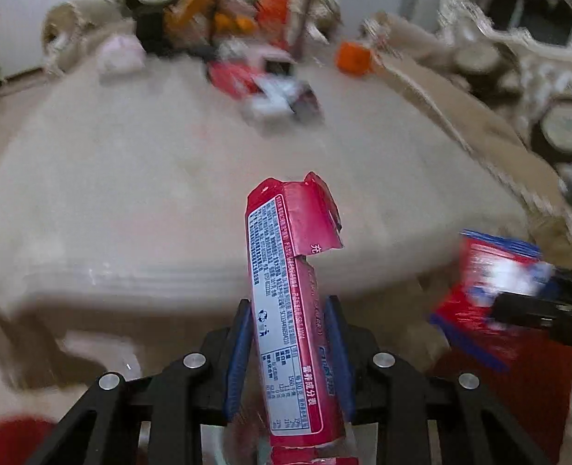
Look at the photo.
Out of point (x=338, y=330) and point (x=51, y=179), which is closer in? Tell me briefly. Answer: That would be point (x=338, y=330).
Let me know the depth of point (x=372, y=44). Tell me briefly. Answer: Looks like 49.8 inches.
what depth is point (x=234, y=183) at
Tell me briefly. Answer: It's roughly 9.4 inches from the lens.
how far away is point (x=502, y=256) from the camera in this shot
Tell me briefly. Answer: It's roughly 5.7 inches from the lens.
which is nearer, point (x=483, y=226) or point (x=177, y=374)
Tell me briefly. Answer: That would be point (x=177, y=374).
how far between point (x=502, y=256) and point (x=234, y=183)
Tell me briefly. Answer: Somewhere around 8.4 inches.
